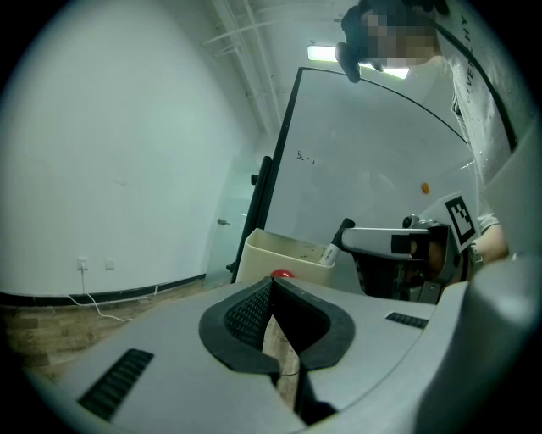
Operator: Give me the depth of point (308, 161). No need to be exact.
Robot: 28cm
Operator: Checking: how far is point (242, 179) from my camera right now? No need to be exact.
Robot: 235cm
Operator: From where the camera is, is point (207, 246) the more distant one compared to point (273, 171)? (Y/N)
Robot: Y
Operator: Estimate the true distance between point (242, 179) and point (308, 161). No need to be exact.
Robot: 223cm
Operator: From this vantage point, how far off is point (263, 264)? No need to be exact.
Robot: 15cm
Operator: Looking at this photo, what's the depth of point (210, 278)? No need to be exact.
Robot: 189cm
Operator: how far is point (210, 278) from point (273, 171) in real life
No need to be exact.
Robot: 222cm
